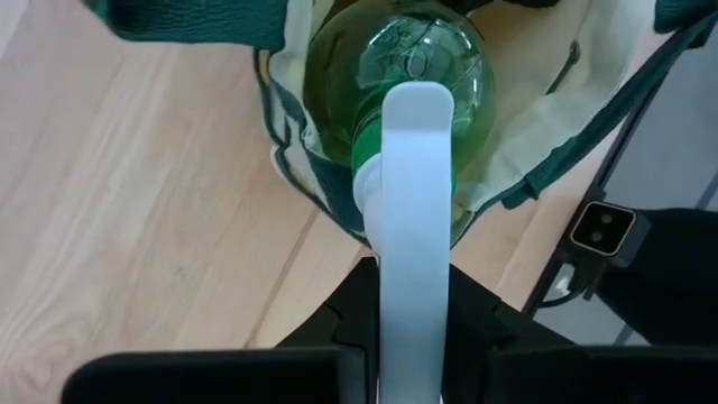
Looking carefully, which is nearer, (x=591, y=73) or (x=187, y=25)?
(x=187, y=25)

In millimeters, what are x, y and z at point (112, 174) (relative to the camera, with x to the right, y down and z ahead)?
(-154, -19, 222)

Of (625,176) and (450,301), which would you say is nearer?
(450,301)

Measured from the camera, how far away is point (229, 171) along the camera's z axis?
9.55 inches

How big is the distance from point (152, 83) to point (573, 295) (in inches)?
15.50

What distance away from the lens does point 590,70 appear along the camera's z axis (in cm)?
13.4

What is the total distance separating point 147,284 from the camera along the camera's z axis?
0.245m

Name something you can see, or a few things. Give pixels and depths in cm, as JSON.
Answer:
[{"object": "green spray bottle", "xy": [398, 67], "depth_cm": 12.4}]

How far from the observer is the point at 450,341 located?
75mm

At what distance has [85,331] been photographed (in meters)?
0.240

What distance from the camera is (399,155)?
7.3cm

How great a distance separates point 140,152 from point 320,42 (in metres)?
0.159

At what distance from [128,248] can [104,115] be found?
0.085m

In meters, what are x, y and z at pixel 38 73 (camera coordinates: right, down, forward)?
(-0.180, -0.073, 0.200)

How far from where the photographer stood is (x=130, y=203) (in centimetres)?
22.9

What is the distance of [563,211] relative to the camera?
0.343 metres

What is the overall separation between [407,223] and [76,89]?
22.9 cm

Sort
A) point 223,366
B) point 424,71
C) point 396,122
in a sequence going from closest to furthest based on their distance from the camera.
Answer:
point 223,366 < point 396,122 < point 424,71
